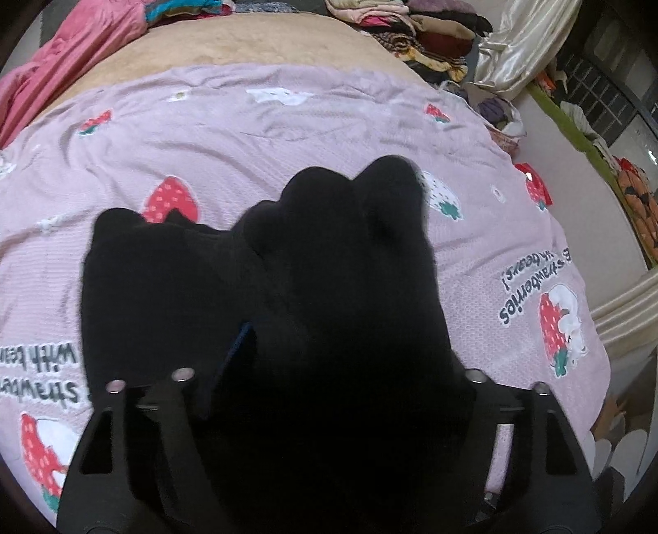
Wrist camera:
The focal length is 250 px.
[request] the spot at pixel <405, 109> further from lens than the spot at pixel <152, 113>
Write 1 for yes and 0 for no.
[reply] 1
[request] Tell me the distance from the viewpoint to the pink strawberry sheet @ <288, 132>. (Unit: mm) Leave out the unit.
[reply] 258
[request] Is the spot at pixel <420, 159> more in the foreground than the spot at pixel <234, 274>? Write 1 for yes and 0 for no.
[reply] 0
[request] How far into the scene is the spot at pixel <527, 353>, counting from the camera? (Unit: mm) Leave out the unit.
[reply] 197
